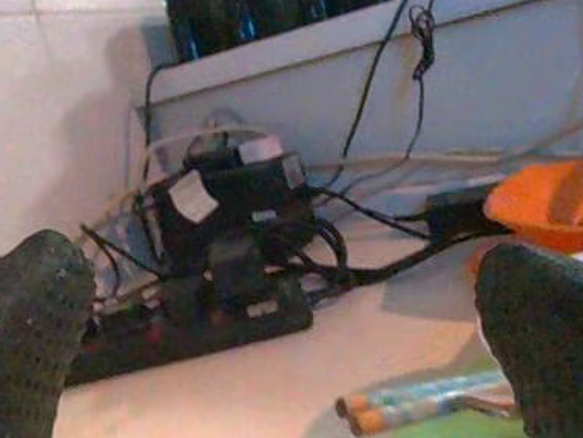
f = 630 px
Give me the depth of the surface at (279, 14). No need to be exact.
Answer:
74 centimetres
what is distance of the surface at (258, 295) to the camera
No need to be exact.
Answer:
48 centimetres
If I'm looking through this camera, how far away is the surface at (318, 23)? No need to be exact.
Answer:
66 centimetres
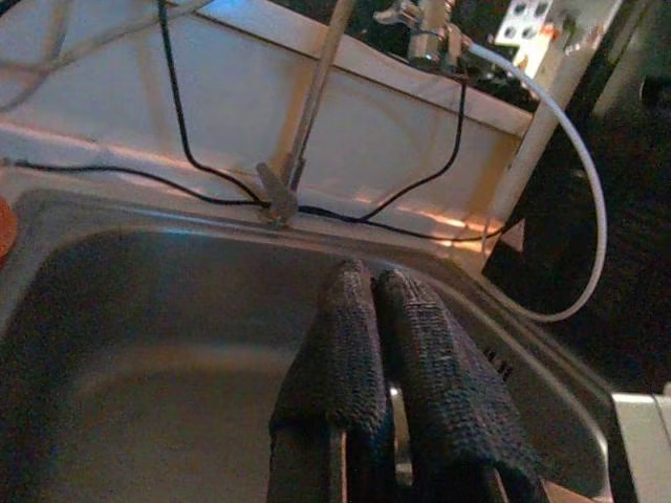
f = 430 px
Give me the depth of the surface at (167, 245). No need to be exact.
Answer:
43 centimetres
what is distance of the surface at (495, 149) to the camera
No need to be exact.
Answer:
64 centimetres
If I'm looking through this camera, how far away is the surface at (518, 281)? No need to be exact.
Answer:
55 centimetres
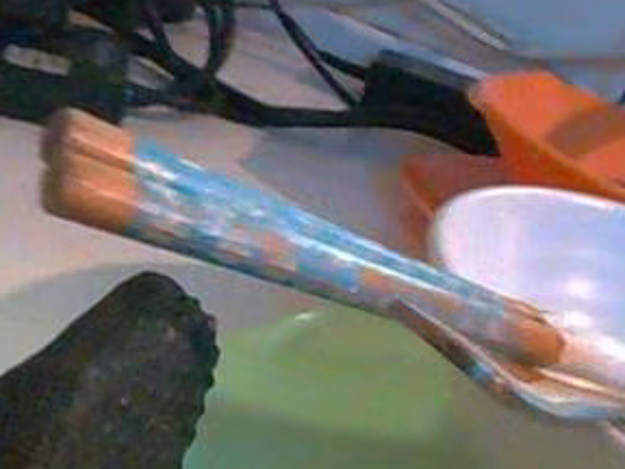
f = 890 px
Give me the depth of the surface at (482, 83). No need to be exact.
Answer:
41 centimetres
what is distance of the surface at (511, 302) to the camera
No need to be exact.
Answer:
14 centimetres
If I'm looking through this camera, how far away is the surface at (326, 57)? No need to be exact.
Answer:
55 centimetres
